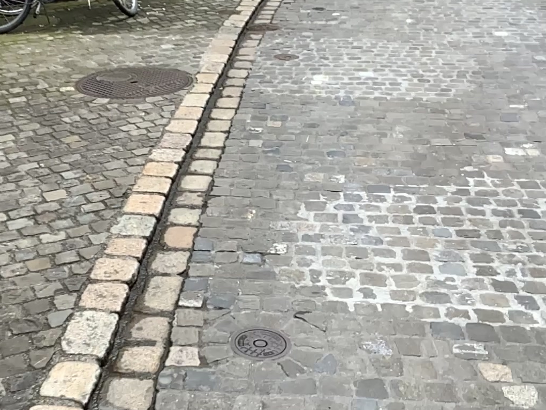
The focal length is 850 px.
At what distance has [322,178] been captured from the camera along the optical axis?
12.9 ft

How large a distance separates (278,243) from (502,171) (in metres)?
1.30

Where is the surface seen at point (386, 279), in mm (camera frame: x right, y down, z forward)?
(397, 261, 3083)

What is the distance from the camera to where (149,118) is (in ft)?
15.1

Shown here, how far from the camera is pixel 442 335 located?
2751 millimetres

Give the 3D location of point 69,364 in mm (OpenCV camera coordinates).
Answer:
(-595, 467, 2469)

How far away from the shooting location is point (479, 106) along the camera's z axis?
4927mm

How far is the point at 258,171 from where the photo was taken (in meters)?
4.01

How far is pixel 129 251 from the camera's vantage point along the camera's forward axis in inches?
125

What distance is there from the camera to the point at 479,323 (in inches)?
111

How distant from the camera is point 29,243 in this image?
318 cm

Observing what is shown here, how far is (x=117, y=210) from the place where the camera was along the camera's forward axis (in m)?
3.49

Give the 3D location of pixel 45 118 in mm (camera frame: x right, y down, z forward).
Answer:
(-1249, -474, 4590)
